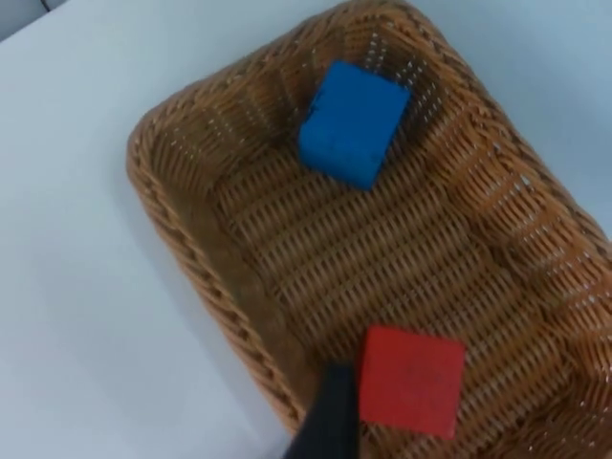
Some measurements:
Is the breadth of the red cube at column 411, row 372 smaller than 10 centimeters?
1: No
2: Yes
2
Straight-line distance, the blue cube at column 349, row 126 to the basket at column 469, row 246?
1: 36.9 centimeters
2: 67.2 centimeters
3: 20.3 centimeters
4: 11.1 centimeters
4
How far should the jaws open to grab the blue cube at column 349, row 126?
1: 4.9 centimeters
2: 11.4 centimeters
3: 7.5 centimeters
1
